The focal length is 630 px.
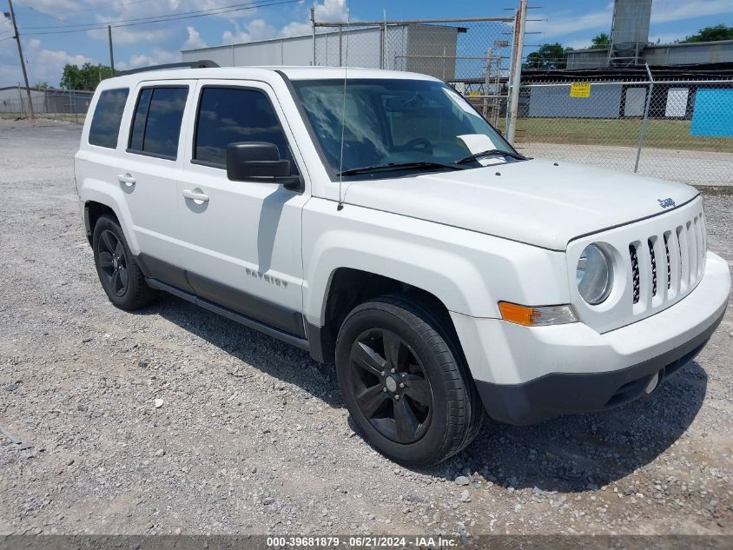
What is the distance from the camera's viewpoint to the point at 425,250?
9.50 ft

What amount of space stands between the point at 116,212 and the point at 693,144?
23.2 m

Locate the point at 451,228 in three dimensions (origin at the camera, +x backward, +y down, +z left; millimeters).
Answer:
(-2869, -208, -383)

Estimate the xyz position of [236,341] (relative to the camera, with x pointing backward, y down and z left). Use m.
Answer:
(-5.00, 0.53, 1.02)

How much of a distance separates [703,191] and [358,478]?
10520 millimetres

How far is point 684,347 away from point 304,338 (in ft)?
6.58

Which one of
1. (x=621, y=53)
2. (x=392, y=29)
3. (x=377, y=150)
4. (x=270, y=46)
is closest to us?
(x=377, y=150)

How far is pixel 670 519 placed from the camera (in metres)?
2.88

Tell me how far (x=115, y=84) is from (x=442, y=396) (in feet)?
13.6

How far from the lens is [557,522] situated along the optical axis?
289 cm

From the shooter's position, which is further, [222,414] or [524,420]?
[222,414]

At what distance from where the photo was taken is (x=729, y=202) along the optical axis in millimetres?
10410

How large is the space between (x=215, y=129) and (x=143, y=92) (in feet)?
3.87

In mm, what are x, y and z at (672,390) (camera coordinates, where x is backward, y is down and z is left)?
(-4044, 736, -1952)

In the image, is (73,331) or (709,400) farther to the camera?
(73,331)

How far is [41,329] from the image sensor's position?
5.28 meters

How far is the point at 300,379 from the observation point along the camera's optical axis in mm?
4340

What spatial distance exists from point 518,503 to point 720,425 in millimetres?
1475

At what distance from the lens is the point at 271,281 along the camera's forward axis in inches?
148

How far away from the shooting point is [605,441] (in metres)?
3.51

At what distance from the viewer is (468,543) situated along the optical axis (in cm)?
278

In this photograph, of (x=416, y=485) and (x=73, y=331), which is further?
(x=73, y=331)

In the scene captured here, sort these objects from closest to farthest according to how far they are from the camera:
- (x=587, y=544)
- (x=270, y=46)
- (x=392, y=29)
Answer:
1. (x=587, y=544)
2. (x=392, y=29)
3. (x=270, y=46)
